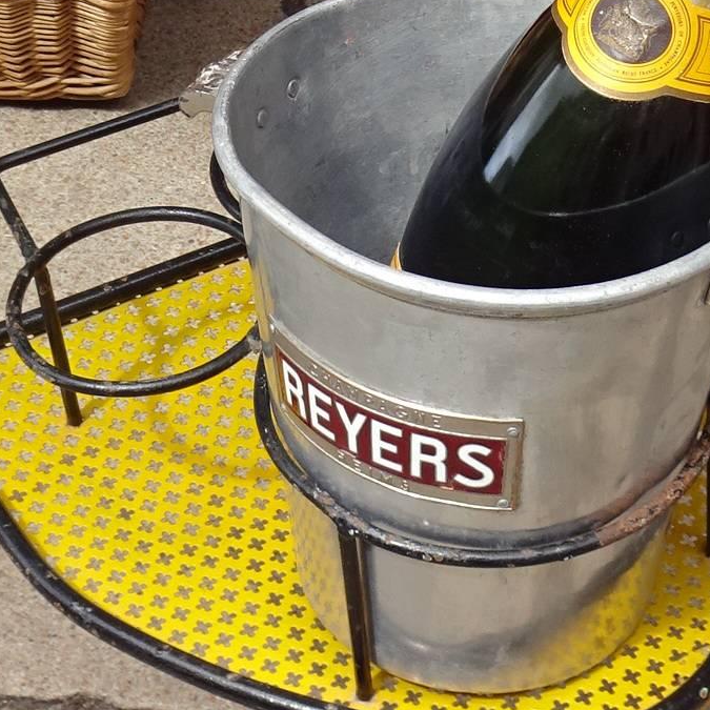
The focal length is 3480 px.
Input: How much distance separates the camera from the champagne bottle seen at column 648, row 24?
(A) 2472 mm (B) 1137 mm
Output: B
